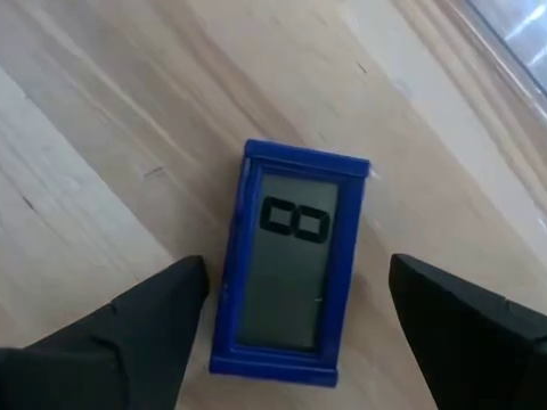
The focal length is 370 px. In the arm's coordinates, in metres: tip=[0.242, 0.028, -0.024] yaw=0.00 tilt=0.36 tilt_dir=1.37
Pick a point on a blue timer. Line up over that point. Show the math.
Blue timer: at (287, 273)
Where the gripper would land: (302, 267)
Gap right in the picture ≈ -0.006 m
Gap up in the picture ≈ 0.001 m
Picture right, in the arm's axes = (cos(yaw), sin(yaw)) = (cos(0.00), sin(0.00)) = (1.000, 0.000)
Picture up, in the arm's axes = (-sin(yaw), cos(yaw)) = (0.000, 1.000)
Move = gap right · picture right + gap up · picture up = -0.006 · (1.000, 0.000) + 0.001 · (0.000, 1.000) = (-0.006, 0.001) m
Goal = tip + move = (0.242, 0.028) + (-0.006, 0.001) = (0.236, 0.029) m
Length of the move = √((-0.006)² + 0.001²) = 0.006 m
Lined up before the move (within 0.02 m)? 0.006 < 0.02, so yes
